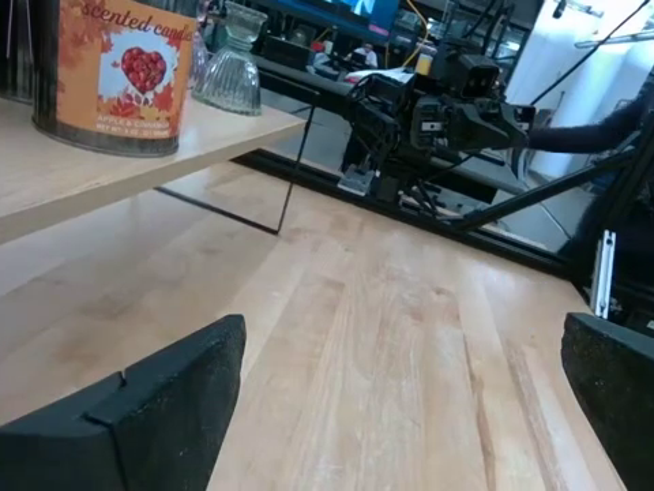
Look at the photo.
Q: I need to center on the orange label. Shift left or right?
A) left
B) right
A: A) left
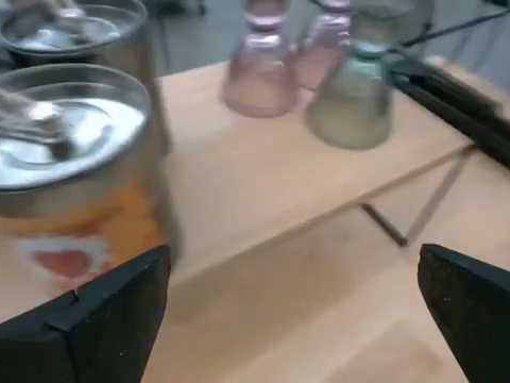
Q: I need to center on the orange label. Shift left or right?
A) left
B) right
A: A) left
